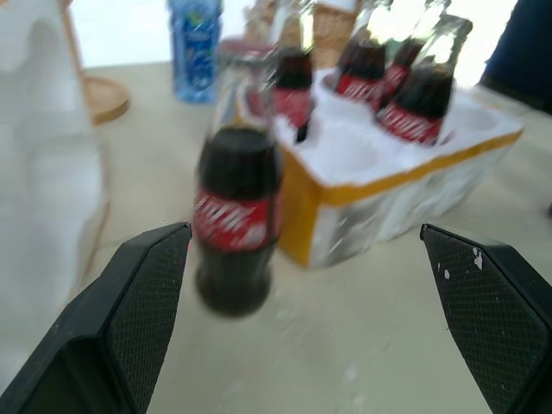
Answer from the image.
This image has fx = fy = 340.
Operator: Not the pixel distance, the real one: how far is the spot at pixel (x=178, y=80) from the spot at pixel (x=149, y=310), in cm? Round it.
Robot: Around 46 centimeters.
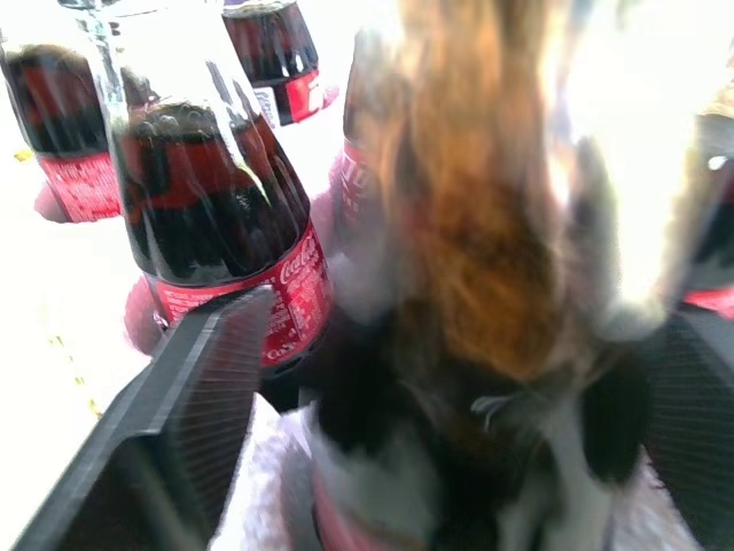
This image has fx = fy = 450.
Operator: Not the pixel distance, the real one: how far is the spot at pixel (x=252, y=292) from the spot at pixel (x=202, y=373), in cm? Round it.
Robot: Around 5 centimeters.
